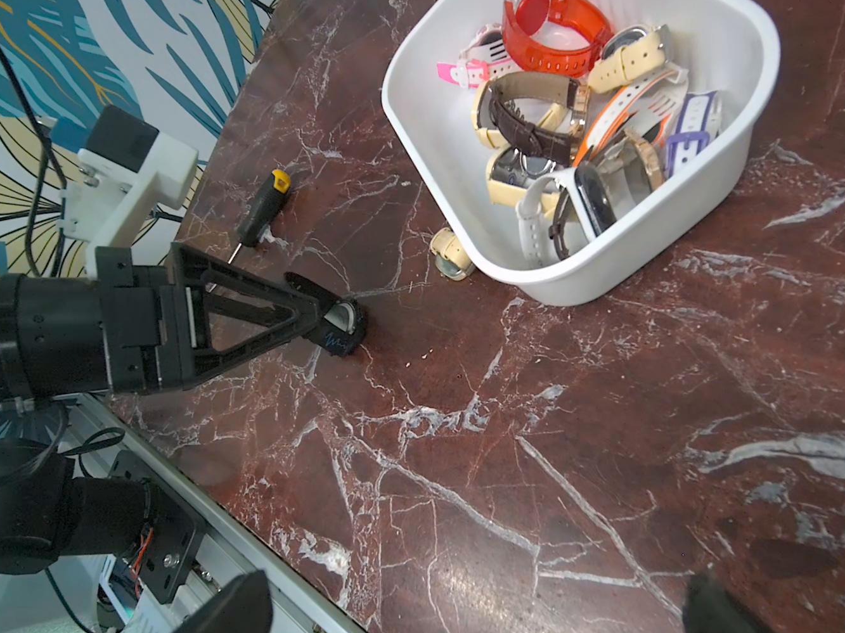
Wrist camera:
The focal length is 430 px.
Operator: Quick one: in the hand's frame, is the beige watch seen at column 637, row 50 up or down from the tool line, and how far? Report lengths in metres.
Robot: Up 0.119 metres.
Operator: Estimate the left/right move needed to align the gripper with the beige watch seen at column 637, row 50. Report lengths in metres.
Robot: Right 0.084 metres.
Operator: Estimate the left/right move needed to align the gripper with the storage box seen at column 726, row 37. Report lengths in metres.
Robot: Right 0.123 metres.
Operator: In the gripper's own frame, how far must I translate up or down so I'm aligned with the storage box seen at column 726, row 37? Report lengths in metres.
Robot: Up 0.123 metres.
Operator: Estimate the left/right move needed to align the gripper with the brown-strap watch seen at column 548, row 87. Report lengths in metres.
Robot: Right 0.051 metres.
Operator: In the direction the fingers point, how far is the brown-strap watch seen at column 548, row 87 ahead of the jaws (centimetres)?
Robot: 26.8 centimetres.
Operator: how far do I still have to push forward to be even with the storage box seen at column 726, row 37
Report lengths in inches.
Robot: 7.3 inches.
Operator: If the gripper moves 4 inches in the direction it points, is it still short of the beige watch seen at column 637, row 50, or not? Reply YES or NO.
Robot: YES.
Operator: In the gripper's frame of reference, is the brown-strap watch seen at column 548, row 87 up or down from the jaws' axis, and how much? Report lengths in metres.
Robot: Up 0.108 metres.
